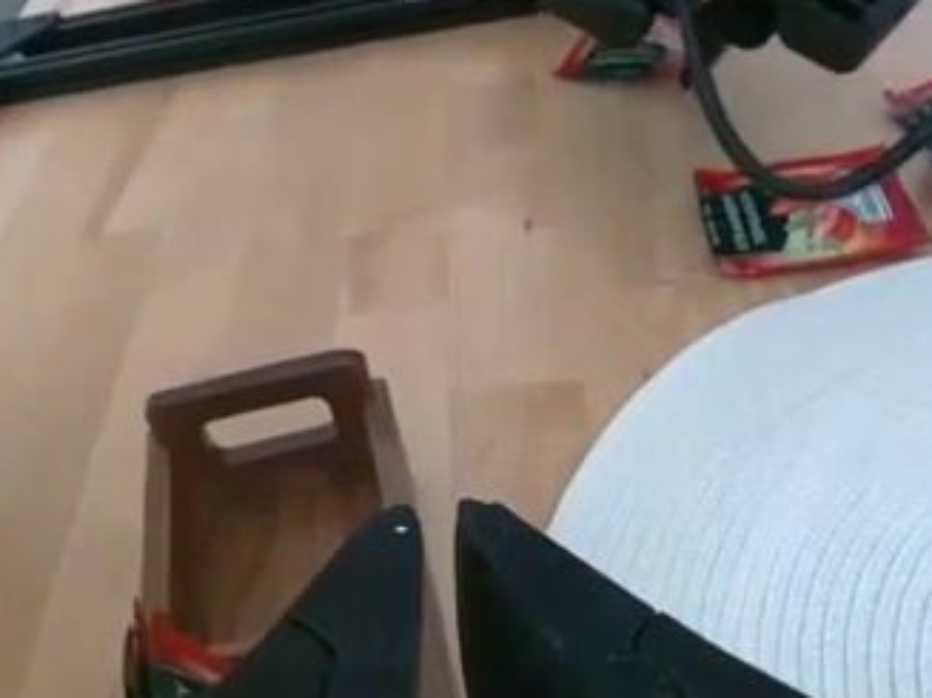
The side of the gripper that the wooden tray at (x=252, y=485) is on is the left.
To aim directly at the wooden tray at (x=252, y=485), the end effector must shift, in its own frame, down.
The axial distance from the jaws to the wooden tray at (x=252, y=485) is 187 mm.
